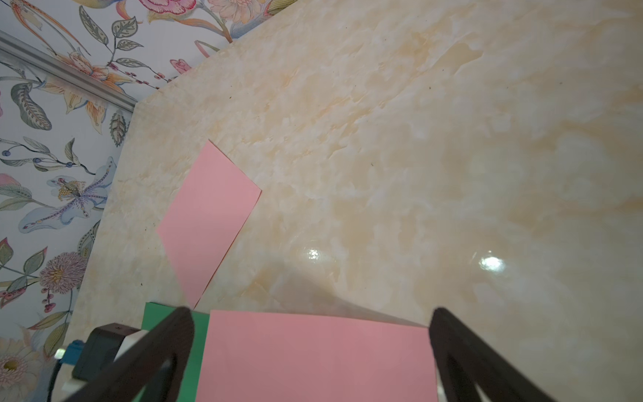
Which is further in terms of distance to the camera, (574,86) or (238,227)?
(238,227)

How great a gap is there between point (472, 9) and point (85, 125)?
0.872 m

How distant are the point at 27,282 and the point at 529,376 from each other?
34.50 inches

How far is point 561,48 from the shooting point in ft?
0.665

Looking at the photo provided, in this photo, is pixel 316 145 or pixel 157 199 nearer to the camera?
pixel 316 145

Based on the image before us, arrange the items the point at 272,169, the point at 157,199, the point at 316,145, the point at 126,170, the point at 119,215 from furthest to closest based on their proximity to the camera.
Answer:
the point at 126,170 > the point at 119,215 > the point at 157,199 > the point at 272,169 > the point at 316,145

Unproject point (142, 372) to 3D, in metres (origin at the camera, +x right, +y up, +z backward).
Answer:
(-0.051, -0.045, -0.071)

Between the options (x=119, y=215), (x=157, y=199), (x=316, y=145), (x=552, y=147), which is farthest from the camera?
(x=119, y=215)

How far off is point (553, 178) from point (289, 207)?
243mm

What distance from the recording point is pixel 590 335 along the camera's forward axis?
16.5cm

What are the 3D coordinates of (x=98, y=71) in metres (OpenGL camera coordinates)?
(-0.572, 0.308, -0.587)

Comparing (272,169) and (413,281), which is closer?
(413,281)

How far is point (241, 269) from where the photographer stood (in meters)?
0.324

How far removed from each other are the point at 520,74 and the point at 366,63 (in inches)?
6.10

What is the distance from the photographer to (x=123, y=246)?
0.510 m

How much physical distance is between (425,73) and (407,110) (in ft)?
0.137

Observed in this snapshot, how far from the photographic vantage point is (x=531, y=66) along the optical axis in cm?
21.1

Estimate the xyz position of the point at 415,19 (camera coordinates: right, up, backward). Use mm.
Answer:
(108, 196, -278)

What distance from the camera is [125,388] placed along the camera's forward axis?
6.5 cm

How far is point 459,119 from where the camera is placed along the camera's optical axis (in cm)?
23.0

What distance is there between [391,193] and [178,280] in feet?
1.147

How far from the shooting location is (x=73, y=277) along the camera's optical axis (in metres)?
0.600

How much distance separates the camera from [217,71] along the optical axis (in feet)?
1.601
